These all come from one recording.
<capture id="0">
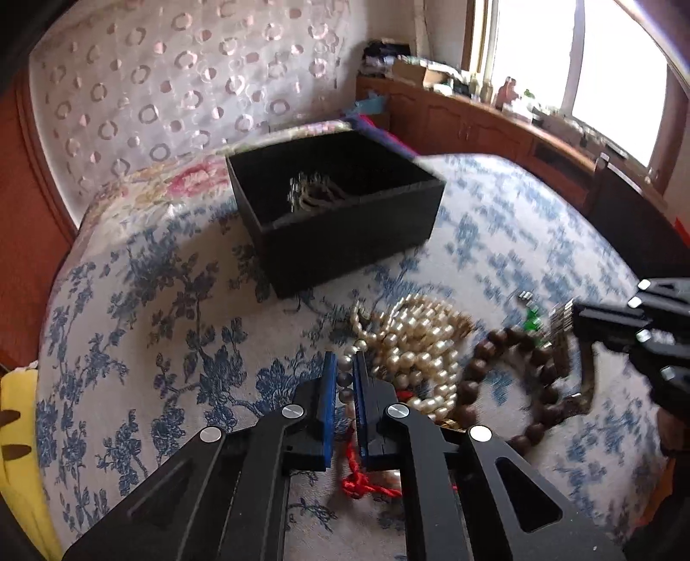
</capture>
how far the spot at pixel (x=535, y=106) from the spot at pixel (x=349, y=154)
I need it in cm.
163.1

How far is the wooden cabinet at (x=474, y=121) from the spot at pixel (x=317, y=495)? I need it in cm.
156.6

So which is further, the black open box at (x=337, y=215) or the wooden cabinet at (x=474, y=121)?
wooden cabinet

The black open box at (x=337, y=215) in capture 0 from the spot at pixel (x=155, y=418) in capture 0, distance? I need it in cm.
15.6

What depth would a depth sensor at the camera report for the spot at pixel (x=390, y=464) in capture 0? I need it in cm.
6.6

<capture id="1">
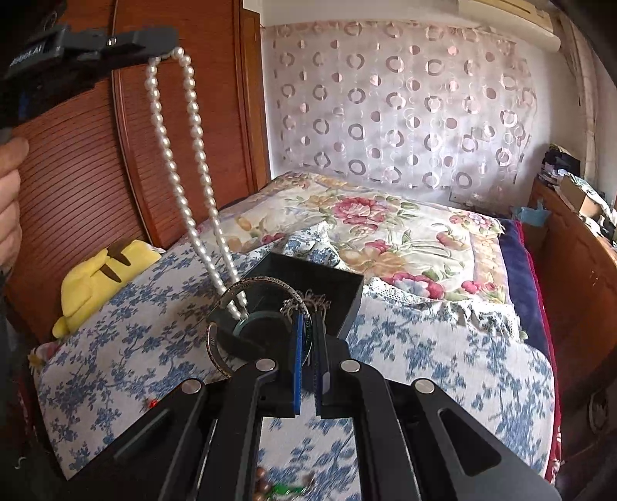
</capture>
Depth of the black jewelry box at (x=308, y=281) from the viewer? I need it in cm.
29.2

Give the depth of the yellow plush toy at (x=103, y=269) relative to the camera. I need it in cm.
51.1

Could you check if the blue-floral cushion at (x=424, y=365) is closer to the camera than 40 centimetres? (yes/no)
yes

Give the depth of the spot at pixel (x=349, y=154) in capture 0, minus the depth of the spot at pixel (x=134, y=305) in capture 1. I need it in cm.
-7.5

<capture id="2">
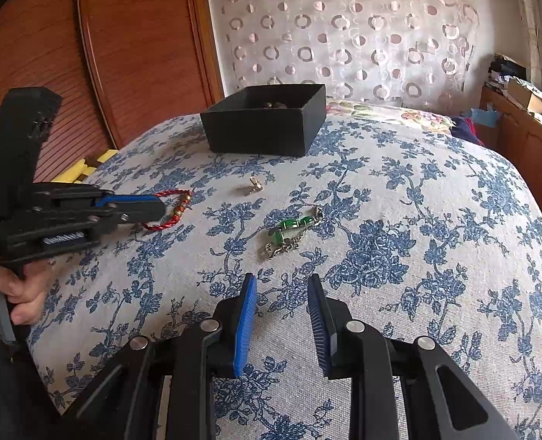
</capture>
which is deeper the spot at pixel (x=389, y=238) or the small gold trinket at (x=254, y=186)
small gold trinket at (x=254, y=186)

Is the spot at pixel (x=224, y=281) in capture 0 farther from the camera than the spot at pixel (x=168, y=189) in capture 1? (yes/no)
no

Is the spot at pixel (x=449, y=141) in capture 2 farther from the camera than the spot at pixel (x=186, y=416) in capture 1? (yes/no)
yes

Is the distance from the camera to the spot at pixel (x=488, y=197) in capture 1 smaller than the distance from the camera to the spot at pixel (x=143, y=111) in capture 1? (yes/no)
no

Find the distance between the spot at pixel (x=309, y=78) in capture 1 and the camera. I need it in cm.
161.1

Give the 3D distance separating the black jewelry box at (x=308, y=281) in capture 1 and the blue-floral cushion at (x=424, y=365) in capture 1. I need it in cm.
17.1

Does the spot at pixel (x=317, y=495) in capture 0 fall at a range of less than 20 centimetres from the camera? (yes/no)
yes

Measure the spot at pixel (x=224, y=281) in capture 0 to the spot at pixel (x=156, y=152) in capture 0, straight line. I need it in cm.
196.0

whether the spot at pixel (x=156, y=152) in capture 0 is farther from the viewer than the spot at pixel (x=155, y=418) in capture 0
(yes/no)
yes

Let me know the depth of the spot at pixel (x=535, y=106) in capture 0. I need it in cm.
94.8

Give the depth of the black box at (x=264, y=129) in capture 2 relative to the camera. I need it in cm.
24.2

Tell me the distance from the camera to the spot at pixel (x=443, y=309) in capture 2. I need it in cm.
10.9

